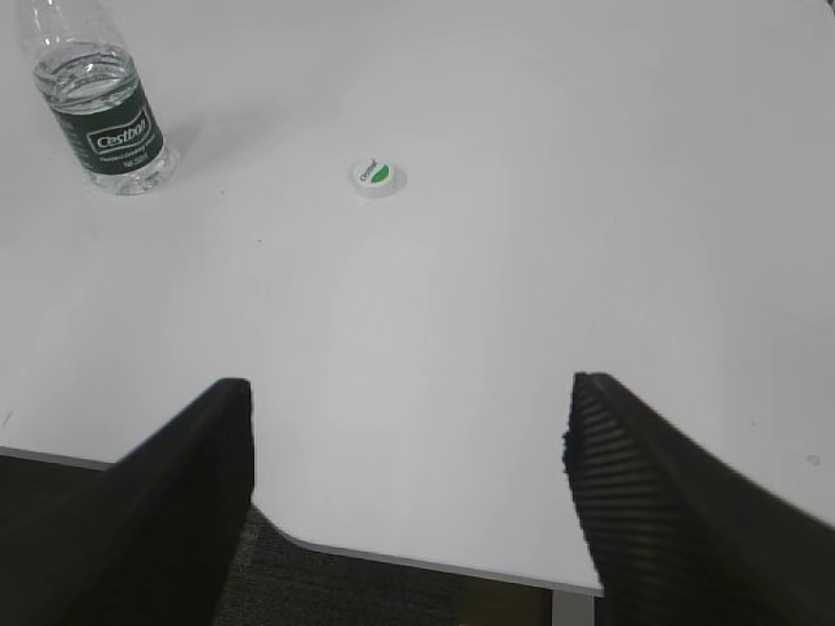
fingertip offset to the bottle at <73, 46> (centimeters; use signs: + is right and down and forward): (-18.4, -4.8, 28.8)
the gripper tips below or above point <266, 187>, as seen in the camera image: below
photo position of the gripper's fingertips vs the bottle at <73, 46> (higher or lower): lower
